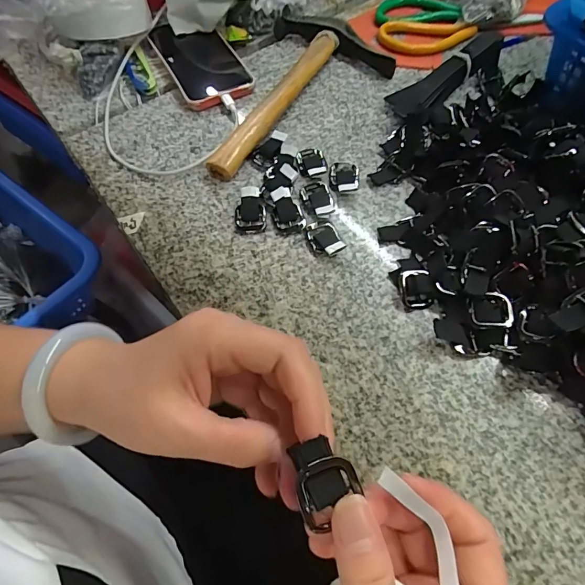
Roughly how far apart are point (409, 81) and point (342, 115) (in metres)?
0.09

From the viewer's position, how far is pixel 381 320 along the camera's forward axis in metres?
0.30

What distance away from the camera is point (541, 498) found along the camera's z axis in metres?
0.24

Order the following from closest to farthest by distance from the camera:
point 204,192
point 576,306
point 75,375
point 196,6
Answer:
point 75,375 < point 576,306 < point 204,192 < point 196,6

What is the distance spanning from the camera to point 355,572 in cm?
15.2

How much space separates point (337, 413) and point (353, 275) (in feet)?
0.35

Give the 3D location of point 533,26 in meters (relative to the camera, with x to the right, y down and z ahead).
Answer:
(0.270, -0.297, 0.460)

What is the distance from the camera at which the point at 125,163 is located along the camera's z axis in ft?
1.27

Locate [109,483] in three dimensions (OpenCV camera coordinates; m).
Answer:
(-0.148, 0.155, 0.334)

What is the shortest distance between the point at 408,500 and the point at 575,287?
191mm

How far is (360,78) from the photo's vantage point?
0.44 metres

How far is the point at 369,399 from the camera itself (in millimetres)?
274

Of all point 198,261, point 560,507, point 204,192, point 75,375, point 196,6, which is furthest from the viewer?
point 196,6

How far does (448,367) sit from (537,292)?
7.9 cm

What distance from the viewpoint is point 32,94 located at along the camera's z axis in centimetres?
43.8

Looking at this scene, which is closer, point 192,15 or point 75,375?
point 75,375

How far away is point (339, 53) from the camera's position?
17.73 inches

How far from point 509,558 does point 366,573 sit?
131 mm

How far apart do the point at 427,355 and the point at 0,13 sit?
0.50 meters

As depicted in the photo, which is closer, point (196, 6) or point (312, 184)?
point (312, 184)

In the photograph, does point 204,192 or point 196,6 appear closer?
point 204,192

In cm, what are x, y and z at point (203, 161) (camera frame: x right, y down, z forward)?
(-8.1, -12.0, 37.4)

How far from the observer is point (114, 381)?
0.20 metres
